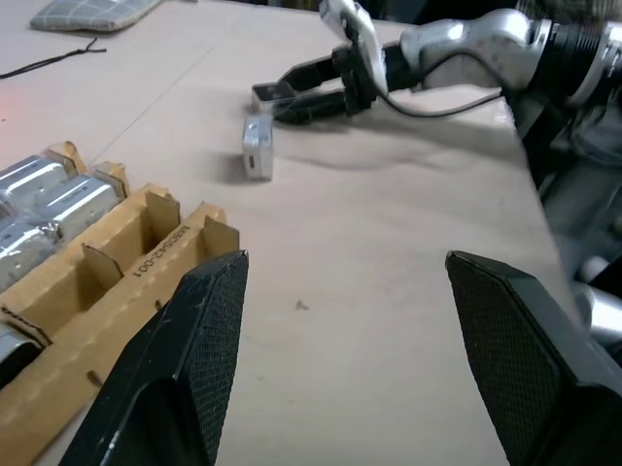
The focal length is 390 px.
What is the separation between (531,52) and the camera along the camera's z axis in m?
0.330

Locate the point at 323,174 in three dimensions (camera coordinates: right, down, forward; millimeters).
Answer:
(9, -51, 325)

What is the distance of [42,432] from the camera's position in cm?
15.8

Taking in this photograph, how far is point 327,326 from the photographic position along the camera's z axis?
223 millimetres

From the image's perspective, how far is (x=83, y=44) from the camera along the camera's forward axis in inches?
19.11

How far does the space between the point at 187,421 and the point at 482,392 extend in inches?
2.45

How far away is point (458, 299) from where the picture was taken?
0.098 meters

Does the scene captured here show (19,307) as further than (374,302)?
No

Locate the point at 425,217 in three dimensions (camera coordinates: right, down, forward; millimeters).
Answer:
(87, -13, 298)

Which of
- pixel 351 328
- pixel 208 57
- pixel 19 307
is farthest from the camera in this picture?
pixel 208 57

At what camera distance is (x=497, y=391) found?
7.7cm

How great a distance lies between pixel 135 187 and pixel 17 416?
0.184 meters

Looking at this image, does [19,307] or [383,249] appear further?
[383,249]

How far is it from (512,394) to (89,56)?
0.561 metres

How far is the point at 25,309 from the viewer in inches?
7.02

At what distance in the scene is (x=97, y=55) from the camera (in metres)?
0.468

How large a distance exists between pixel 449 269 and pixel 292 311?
0.458 ft

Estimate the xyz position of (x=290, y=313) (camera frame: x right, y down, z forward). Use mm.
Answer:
(-13, 47, 227)

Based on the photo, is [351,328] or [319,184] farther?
[319,184]

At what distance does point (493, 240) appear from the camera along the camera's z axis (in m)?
0.288

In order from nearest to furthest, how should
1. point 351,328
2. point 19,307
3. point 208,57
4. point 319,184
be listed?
point 19,307, point 351,328, point 319,184, point 208,57

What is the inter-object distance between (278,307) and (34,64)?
435 millimetres

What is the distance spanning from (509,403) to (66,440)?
0.616ft
